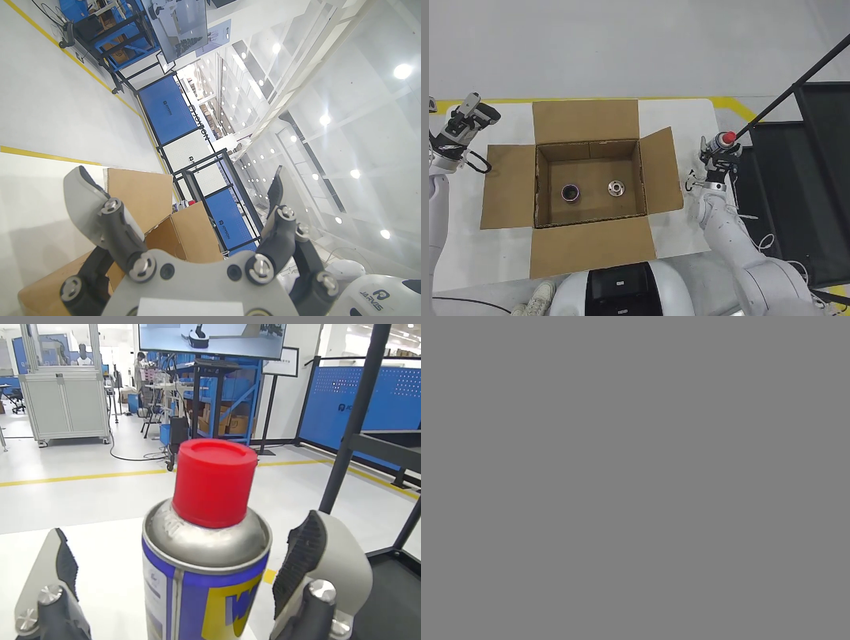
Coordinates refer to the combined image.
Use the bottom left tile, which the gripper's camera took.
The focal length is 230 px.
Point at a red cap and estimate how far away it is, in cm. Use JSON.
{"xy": [215, 487], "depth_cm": 8.9}
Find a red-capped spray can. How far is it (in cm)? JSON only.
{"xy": [205, 559], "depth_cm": 9.3}
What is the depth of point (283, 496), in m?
1.880
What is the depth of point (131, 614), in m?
0.238
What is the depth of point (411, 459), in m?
0.298
